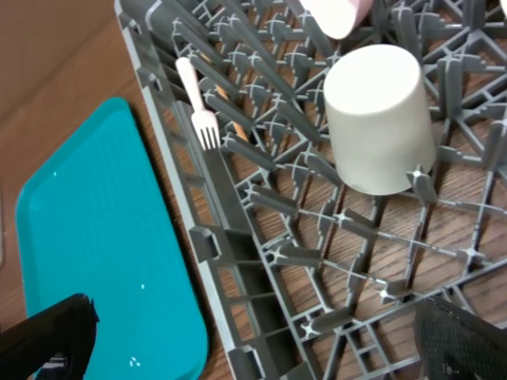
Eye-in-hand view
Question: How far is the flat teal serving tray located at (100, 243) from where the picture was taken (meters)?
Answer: 0.475

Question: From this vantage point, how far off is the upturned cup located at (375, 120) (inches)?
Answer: 7.9

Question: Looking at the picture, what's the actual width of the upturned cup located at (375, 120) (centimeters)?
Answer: 6.1

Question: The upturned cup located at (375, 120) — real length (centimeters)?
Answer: 10.2

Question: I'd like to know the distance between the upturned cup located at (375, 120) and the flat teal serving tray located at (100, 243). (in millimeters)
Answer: 412

